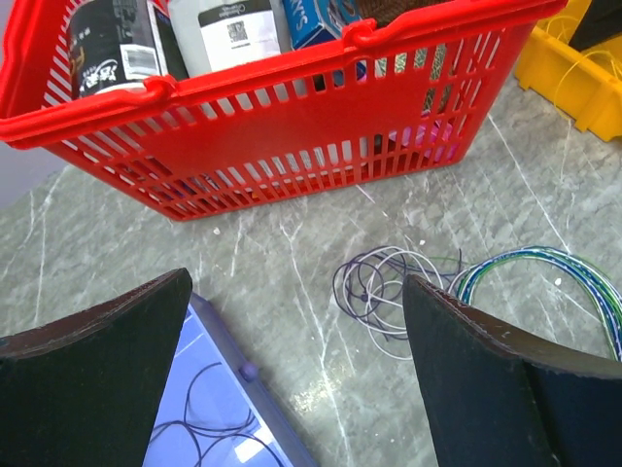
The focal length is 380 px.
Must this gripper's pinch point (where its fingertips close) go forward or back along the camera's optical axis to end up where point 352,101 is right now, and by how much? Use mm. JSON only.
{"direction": "forward", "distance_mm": 176}

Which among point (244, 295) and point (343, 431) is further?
point (244, 295)

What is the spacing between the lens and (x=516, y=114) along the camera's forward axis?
1.586 feet

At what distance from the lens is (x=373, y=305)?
420 millimetres

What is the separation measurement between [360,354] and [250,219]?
21.8 centimetres

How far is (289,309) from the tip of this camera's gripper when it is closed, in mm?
295

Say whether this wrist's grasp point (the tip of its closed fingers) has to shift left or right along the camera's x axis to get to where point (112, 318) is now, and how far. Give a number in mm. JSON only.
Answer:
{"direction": "left", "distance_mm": 43}

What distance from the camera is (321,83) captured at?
313 millimetres

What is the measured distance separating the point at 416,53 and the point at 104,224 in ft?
1.521

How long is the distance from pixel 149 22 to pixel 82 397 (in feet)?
1.102

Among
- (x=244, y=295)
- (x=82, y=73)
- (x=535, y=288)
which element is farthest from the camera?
(x=244, y=295)

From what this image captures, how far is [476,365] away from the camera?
8.3 centimetres

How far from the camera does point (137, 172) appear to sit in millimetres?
376

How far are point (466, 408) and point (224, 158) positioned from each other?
0.334m

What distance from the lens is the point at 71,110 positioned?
0.279 meters

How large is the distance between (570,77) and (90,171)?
0.527 metres

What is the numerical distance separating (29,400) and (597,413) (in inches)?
3.53

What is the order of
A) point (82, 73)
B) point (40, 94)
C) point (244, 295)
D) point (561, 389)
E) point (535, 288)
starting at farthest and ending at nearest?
point (244, 295) → point (535, 288) → point (40, 94) → point (82, 73) → point (561, 389)

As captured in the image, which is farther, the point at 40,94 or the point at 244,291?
the point at 244,291

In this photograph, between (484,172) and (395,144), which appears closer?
(395,144)

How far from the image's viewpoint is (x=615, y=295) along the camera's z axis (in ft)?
1.208

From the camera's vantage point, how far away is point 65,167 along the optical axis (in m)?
0.601

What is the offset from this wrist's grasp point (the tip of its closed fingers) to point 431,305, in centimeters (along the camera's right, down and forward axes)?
(4.3, 0.3, -3.5)

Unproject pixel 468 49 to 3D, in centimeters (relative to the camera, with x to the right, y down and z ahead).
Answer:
(12.1, -14.2, 28.6)

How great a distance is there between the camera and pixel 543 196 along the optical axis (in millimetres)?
433

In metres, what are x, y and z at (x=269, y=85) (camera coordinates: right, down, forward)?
(-0.030, -0.111, 0.279)

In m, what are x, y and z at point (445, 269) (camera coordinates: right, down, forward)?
(0.150, 0.038, 0.420)
